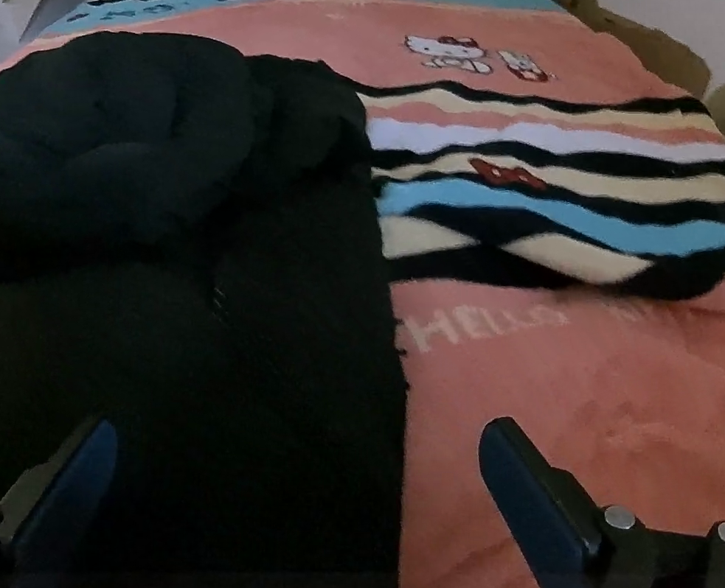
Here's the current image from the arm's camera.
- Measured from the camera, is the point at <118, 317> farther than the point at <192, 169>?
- No.
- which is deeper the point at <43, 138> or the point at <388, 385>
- The point at <43, 138>.
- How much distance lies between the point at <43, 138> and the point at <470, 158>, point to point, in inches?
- Approx. 14.8 in.
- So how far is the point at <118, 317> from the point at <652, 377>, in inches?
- Approx. 12.0 in.
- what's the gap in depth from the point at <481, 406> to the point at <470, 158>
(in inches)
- Approx. 8.5 in.
